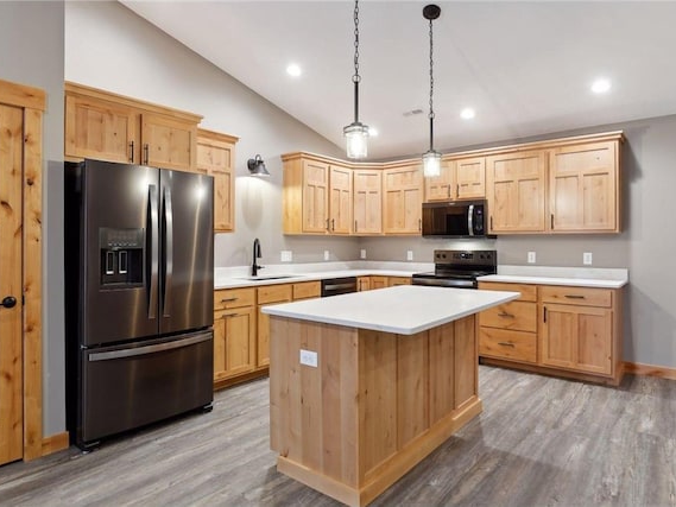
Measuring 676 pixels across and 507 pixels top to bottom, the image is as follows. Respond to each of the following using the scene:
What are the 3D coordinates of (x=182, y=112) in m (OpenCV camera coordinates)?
(-1.28, -1.16, 3.51)

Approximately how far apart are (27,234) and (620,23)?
4231 mm

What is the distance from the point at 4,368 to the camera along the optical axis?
246 cm

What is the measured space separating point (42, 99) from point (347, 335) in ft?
7.54

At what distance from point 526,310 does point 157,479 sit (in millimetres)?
3566

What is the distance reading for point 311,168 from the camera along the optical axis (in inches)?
203

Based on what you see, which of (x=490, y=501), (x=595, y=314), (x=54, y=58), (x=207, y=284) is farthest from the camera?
(x=595, y=314)

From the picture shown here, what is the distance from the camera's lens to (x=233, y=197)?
13.9 ft

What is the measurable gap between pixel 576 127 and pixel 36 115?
4.81 meters

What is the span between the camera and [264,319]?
408cm

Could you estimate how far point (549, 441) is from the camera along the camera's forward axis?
9.40 feet

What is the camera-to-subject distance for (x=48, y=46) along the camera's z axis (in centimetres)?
259

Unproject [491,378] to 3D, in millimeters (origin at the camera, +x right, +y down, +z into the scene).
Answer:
(1480, 1207, 4221)

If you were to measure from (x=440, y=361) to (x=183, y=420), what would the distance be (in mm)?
1895

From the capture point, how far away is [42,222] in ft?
8.46

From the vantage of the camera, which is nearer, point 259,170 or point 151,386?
point 151,386

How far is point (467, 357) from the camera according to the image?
3.17 meters

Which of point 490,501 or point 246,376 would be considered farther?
point 246,376

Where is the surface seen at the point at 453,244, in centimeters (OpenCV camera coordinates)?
(144, -12, 546)

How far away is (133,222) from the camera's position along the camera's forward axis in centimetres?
283

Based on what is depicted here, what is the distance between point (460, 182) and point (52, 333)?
4265 mm

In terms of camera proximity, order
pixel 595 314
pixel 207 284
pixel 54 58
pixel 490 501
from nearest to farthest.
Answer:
1. pixel 490 501
2. pixel 54 58
3. pixel 207 284
4. pixel 595 314

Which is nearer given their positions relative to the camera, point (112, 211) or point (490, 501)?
point (490, 501)
